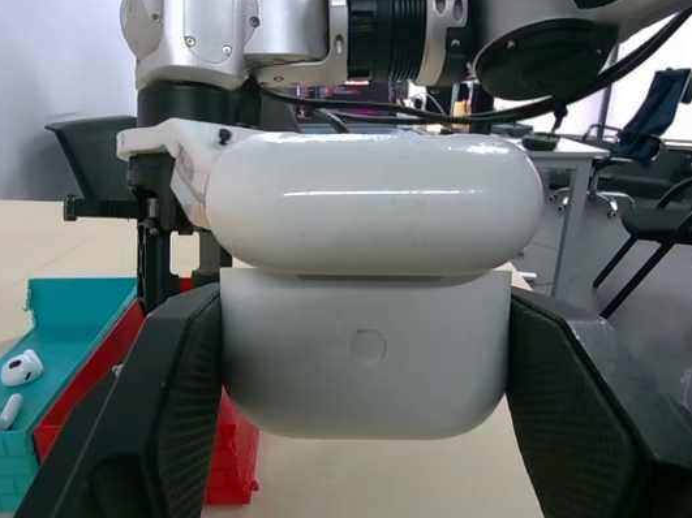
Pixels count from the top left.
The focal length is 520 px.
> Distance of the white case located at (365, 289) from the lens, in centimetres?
8.4 centimetres
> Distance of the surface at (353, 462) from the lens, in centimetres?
25.7 centimetres
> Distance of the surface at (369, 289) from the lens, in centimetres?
8.4 centimetres
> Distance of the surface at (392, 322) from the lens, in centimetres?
8.3 centimetres
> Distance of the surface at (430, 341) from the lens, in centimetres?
8.3 centimetres
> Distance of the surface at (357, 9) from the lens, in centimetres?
24.8 centimetres
